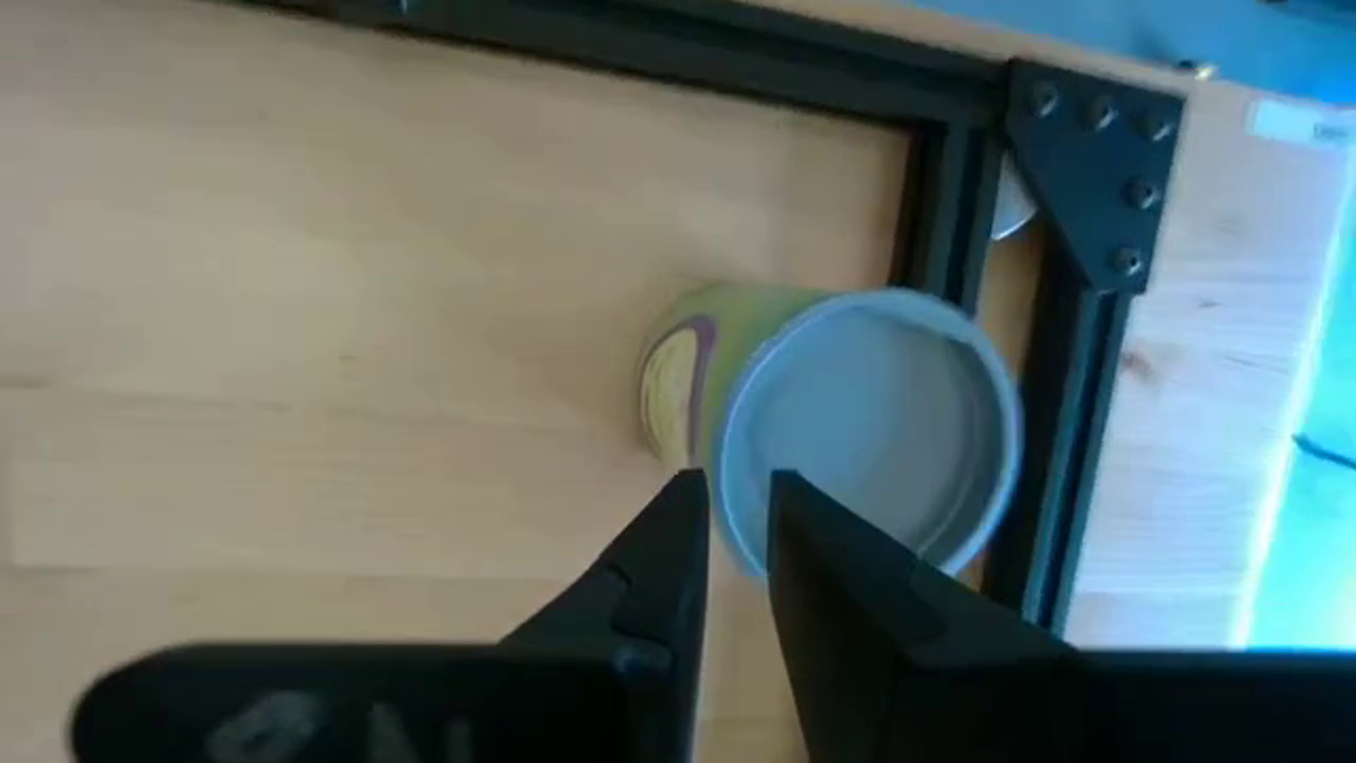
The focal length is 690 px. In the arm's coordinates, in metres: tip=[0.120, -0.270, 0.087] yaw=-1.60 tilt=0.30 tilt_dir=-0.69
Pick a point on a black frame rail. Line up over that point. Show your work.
Black frame rail: pixel (1085, 128)
Spot straight below the gripper: (669, 419)
Offset right in the image ≈ 0.113 m
Offset up in the image ≈ 0.076 m
Image right, in the arm's axes = (cos(yaw), sin(yaw)) = (cos(-1.60), sin(-1.60)) = (-0.029, -1.000)
Image up, in the arm's axes = (-sin(yaw), cos(yaw)) = (1.000, -0.029)
Move = offset right × image right + offset up × image up = 0.113 × (-0.029, -1.000) + 0.076 × (1.000, -0.029) = (0.073, -0.115) m
Goal = tip + move = (0.120, -0.270) + (0.073, -0.115) = (0.193, -0.385) m
Length of the move = √(0.073² + (-0.115)²) = 0.136 m
Already lined up (within 0.02 m)? 0.136 ≥ 0.02, so no
